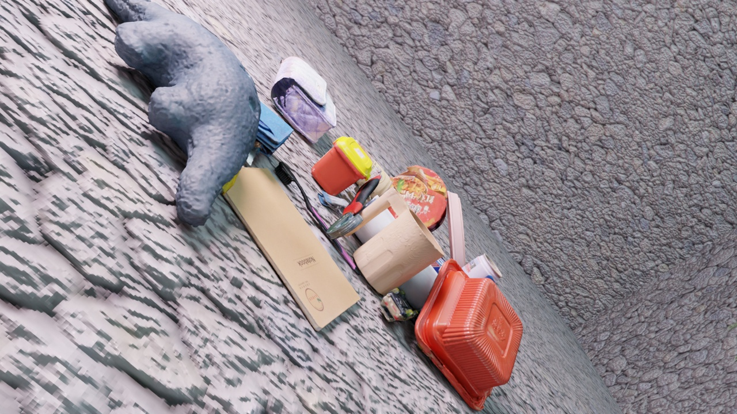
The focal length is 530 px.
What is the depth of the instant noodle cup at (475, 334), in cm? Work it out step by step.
Opposite edges: (433, 285), (509, 377)
Actual size across the line of sight ≈ 17.6 cm
Size in pixels = √((509 − 433)² + (377 − 285)²) = 119 px
Distance from the camera = focal length × actual size ÷ size in pixels = 530 × 17.6 ÷ 119 = 78.4 cm
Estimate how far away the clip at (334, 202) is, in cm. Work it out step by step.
Opposite edges: (318, 193), (348, 204)
Actual size across the line of sight ≈ 5.0 cm
Size in pixels = √((348 − 318)² + (204 − 193)²) = 32 px
Distance from the camera = focal length × actual size ÷ size in pixels = 530 × 5.0 ÷ 32 = 82.8 cm
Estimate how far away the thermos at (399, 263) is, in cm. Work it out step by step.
Opposite edges: (356, 230), (423, 306)
Actual size across the line of sight ≈ 15.8 cm
Size in pixels = √((423 − 356)² + (306 − 230)²) = 101 px
Distance from the camera = focal length × actual size ÷ size in pixels = 530 × 15.8 ÷ 101 = 82.9 cm
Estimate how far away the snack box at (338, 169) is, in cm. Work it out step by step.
Opposite edges: (319, 185), (363, 149)
Actual size across the line of sight ≈ 9.4 cm
Size in pixels = √((363 − 319)² + (185 − 149)²) = 57 px
Distance from the camera = focal length × actual size ÷ size in pixels = 530 × 9.4 ÷ 57 = 87.4 cm
